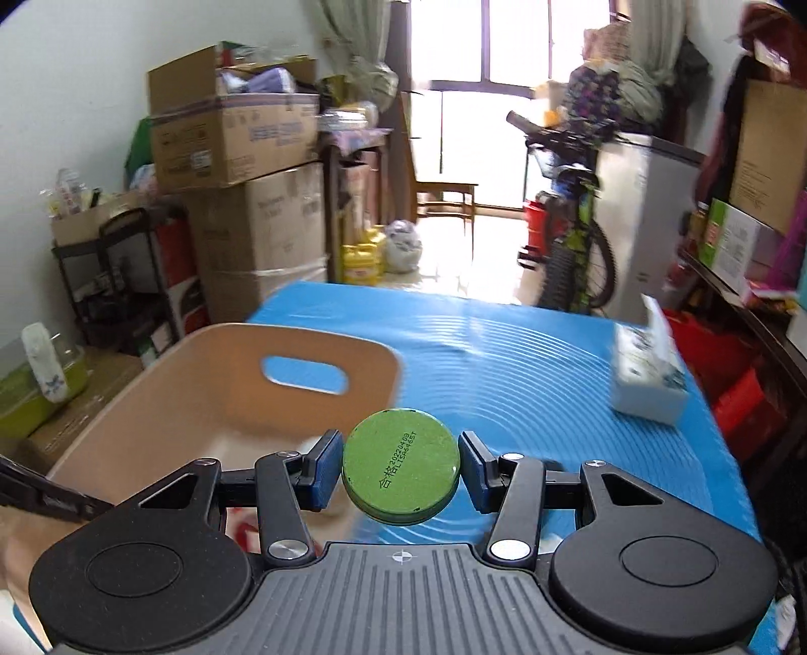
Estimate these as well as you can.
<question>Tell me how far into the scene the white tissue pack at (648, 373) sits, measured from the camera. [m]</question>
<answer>Its depth is about 0.36 m.</answer>
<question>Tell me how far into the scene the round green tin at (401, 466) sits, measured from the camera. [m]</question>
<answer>Its depth is about 0.11 m.</answer>
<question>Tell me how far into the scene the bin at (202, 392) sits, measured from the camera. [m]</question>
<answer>Its depth is about 0.32 m.</answer>
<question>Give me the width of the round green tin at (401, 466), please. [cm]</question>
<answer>Probably around 4 cm.</answer>
